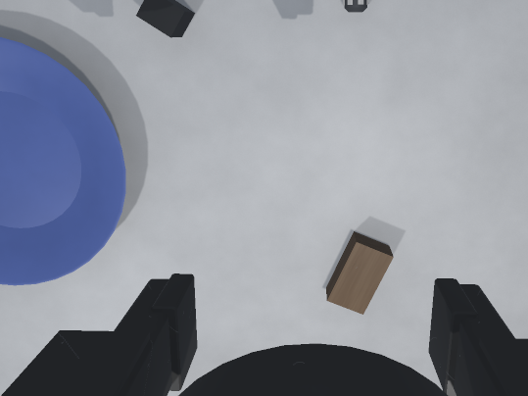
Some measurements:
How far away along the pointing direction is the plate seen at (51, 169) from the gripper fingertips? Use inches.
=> 10.1 in.
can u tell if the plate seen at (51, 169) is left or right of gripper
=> Left.
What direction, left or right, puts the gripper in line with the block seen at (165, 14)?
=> Left.
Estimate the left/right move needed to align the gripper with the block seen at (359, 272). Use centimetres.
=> Right by 4.0 cm.
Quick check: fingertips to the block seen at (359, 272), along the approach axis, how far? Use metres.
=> 0.243 m.
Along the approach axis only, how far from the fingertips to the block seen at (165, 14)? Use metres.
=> 0.225 m.
